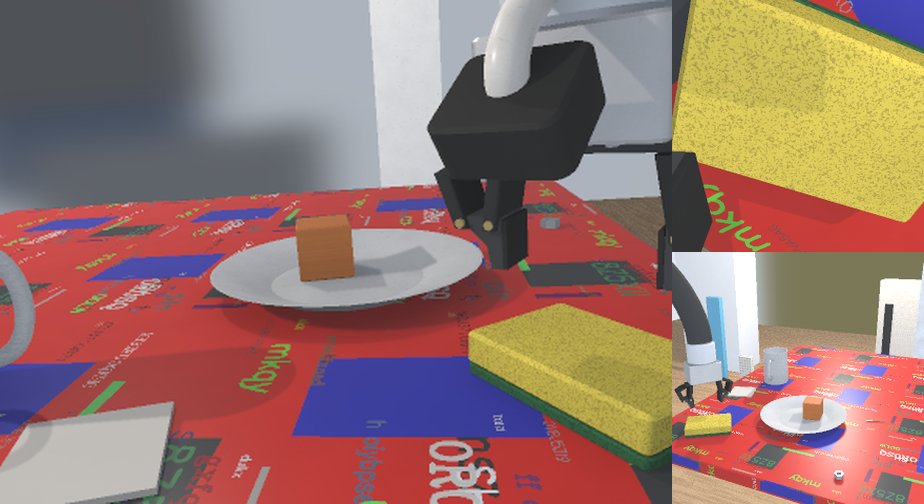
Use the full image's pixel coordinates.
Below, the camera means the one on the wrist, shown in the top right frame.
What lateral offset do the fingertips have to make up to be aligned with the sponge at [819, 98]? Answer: Left: 0.004m.
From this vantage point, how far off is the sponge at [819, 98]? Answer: About 0.117m.
